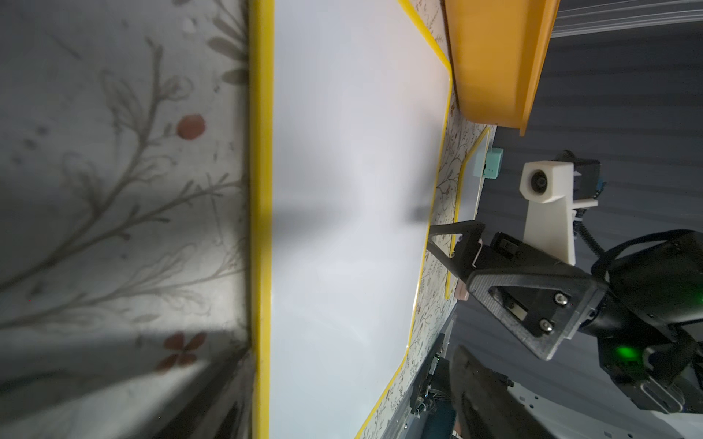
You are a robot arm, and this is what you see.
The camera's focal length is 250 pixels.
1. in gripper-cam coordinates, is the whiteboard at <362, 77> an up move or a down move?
Up
